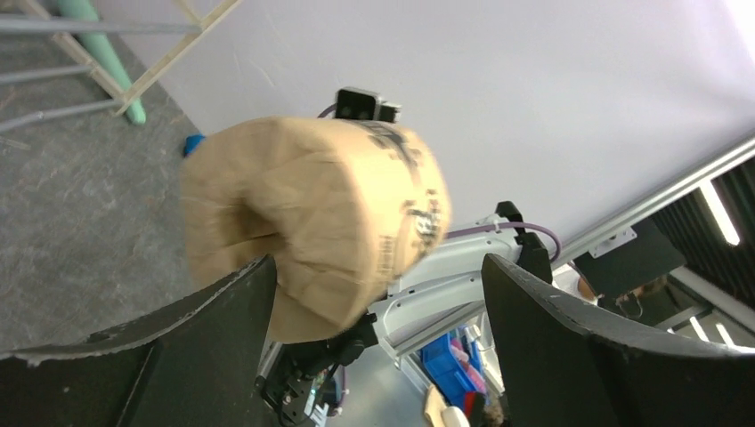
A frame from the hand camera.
**Question:** From the jaws, how far left or right is the tan paper-wrapped roll at (318, 191), in inches? Roughly is fine.
**Answer:** left by 1

**Question:** How far is the tan paper-wrapped roll at (318, 191) from where the picture was taken, in inches? Roughly is fine. Digits only.
**Answer:** 6

